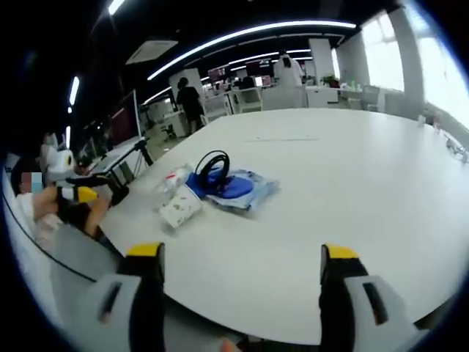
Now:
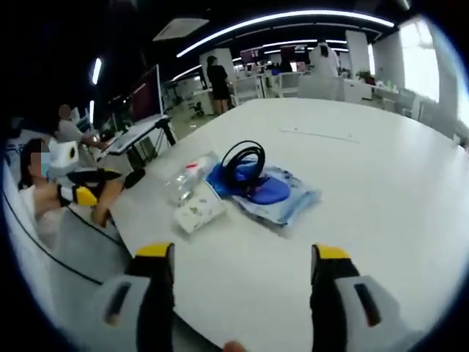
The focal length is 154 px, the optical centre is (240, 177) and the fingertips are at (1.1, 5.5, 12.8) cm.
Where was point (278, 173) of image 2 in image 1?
[244, 174]
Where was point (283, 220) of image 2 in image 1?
[248, 204]
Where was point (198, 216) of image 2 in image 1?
[181, 211]
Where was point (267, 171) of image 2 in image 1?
[234, 173]
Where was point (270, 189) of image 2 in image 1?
[236, 186]
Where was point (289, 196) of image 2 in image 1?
[253, 189]
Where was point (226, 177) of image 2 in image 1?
[200, 183]
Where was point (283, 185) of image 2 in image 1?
[248, 181]
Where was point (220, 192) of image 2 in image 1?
[197, 193]
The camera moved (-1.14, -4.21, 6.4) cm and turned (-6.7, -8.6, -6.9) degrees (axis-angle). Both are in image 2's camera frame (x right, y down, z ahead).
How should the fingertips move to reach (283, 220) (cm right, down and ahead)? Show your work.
In image 1: (248, 204)
Lens distortion: small
Corrected for the turn = (248, 204) rotated by (6.7, 8.6, 6.9) degrees = (269, 188)
Shift in y = 188 - 220 = -32 px
Pixels from centre = 188 - 177 = 11 px
Depth = (focal length · move down - pixels from centre · move ahead) / shift = (154 · (-4.21) - 11 · 6.4) / (-32) = (-648.34 - 70.4) / (-32) = -718.74 / (-32) = 22.5 cm
Right of the camera ≈ 6.7 cm
Down from the camera ≈ 6.5 cm
Offset = (right, down, depth) - fingertips = (6.7, 6.5, 22.5) - (1.1, 5.5, 12.8) = (5.6, 1.0, 9.7) cm
Between the fingers? no
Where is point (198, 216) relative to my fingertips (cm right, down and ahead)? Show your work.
In image 1: (181, 211)
Lens distortion: small
Corrected for the turn = (181, 211) rotated by (6.7, 8.6, 6.9) degrees = (205, 186)
Shift in y = 186 - 216 = -30 px
Pixels from centre = 186 - 177 = 9 px
Depth = (focal length · move down - pixels from centre · move ahead) / shift = (154 · (-4.21) - 9 · 6.4) / (-30) = (-648.34 - 57.6) / (-30) = -705.94 / (-30) = 23.5 cm
Right of the camera ≈ -6.7 cm
Down from the camera ≈ 6.2 cm
Offset = (right, down, depth) - fingertips = (-6.7, 6.2, 23.5) - (1.1, 5.5, 12.8) = (-7.8, 0.7, 10.7) cm
Between the fingers? no
